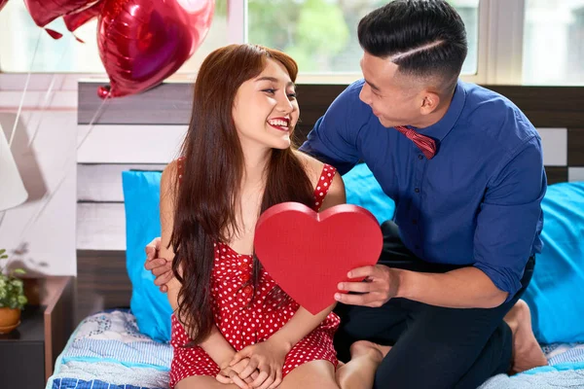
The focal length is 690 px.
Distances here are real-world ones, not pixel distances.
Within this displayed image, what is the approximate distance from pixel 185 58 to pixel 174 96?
232mm

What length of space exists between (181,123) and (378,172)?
842 millimetres

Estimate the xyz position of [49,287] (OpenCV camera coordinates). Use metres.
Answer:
(-0.85, 0.32, 2.39)

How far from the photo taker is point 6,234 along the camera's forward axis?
97.8 inches

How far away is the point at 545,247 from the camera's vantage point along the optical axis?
6.77 ft

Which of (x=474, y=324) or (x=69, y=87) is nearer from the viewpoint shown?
(x=474, y=324)

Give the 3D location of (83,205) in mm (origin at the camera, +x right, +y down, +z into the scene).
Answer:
(-717, 38, 2354)

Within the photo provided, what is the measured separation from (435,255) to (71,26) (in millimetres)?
1306

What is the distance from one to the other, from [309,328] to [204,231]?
0.33 m

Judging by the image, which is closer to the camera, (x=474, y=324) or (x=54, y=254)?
(x=474, y=324)

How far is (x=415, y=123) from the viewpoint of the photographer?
1.60m

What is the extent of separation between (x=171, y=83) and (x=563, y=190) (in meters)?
1.34

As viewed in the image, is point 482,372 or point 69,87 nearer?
point 482,372

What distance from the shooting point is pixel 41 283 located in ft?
8.06

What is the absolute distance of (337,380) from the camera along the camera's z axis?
1541 millimetres

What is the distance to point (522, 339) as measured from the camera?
186 centimetres

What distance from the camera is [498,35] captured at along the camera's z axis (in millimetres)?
2451

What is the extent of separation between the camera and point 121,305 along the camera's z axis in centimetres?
238

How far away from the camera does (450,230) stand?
5.49 feet

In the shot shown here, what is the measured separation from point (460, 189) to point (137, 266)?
3.44 feet

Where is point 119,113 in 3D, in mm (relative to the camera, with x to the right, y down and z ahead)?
(-588, -276, 2332)
